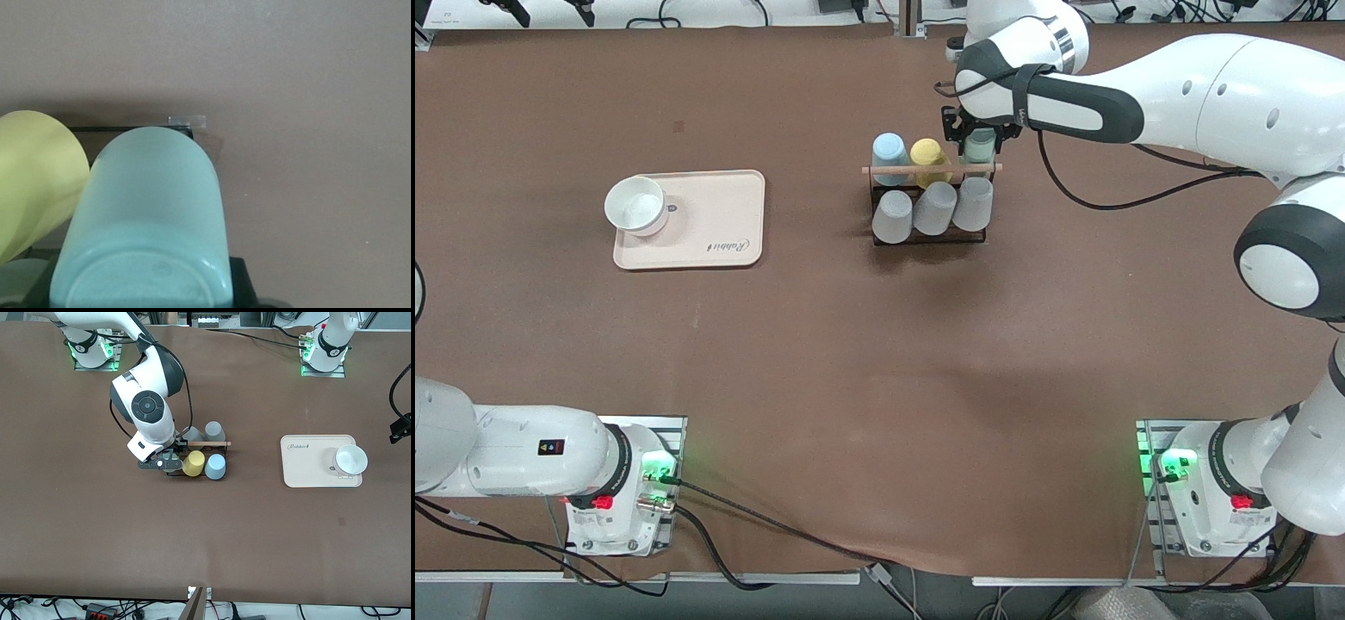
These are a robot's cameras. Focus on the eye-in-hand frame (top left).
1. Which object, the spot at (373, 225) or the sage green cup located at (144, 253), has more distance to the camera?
the spot at (373, 225)
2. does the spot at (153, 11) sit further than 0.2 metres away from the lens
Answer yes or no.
yes
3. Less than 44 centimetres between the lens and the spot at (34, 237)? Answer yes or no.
yes
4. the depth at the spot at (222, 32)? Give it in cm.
30.0 centimetres
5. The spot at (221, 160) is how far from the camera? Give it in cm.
32.8 centimetres
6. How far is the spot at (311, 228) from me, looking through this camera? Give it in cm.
35.2 centimetres
